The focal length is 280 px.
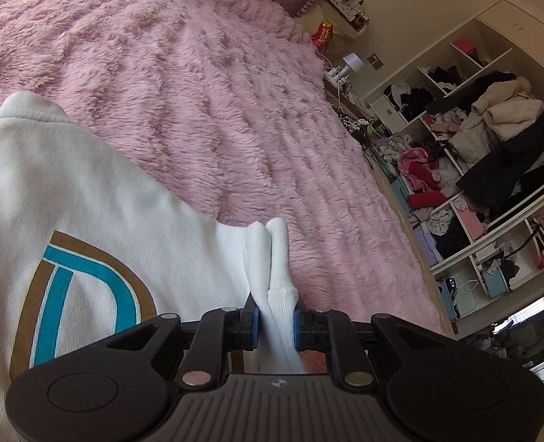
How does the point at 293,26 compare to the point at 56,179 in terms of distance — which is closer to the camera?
the point at 56,179

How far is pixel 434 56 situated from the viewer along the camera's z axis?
77.38 inches

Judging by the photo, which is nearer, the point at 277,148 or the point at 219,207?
the point at 219,207

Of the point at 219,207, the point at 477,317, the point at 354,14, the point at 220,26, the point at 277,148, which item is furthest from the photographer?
the point at 477,317

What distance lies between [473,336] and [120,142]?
3.324 metres

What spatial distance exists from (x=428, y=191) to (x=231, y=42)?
1.710 meters

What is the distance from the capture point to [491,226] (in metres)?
1.363

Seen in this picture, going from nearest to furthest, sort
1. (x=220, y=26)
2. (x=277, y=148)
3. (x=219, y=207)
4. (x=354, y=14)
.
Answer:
(x=219, y=207), (x=277, y=148), (x=220, y=26), (x=354, y=14)

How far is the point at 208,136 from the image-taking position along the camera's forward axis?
0.277 meters

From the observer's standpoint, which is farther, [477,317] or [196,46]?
[477,317]

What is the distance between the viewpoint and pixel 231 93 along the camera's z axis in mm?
370

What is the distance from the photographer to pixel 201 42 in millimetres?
441

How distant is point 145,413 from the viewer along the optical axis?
4.6cm

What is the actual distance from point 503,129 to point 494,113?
12.4 centimetres

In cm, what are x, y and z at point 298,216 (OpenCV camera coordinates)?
(2.9, -0.5, 30.8)

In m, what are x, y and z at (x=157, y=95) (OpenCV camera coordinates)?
(-0.122, -0.135, 0.258)

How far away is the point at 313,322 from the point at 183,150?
198 millimetres

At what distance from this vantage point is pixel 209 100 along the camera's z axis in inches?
12.63

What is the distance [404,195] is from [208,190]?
1.951 metres

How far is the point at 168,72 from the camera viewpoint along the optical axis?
0.986 ft

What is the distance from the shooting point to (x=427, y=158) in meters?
1.898

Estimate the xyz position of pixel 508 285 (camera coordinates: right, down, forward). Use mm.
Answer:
(1693, 441, 1406)

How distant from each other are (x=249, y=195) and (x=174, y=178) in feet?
0.269
